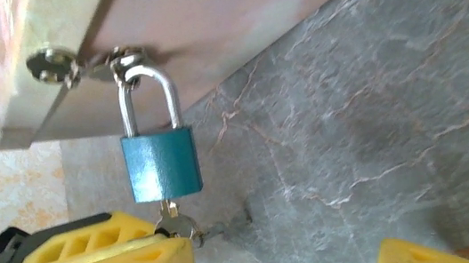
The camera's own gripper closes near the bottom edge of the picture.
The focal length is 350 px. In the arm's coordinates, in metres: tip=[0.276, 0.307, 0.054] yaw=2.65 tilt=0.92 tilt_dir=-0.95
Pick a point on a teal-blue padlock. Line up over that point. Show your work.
Teal-blue padlock: at (161, 160)
Spot straight below the gripper: (367, 222)
Error right in the image ≈ -0.048 m
Error up in the image ≈ 0.021 m
Image right, in the arm's axes = (cos(yaw), sin(yaw)) = (cos(2.65), sin(2.65)) = (-0.882, 0.472)
Image up, in the arm's axes = (-sin(yaw), cos(yaw)) = (-0.472, -0.882)
Move = error right × image right + error up × image up = -0.048 × (-0.882, 0.472) + 0.021 × (-0.472, -0.882) = (0.032, -0.041) m
New position = tip + move = (0.276, 0.307) + (0.032, -0.041) = (0.308, 0.266) m
Distance to move = √(0.032² + (-0.041)²) = 0.052 m
Already lined up (within 0.02 m)? 0.052 ≥ 0.02, so no
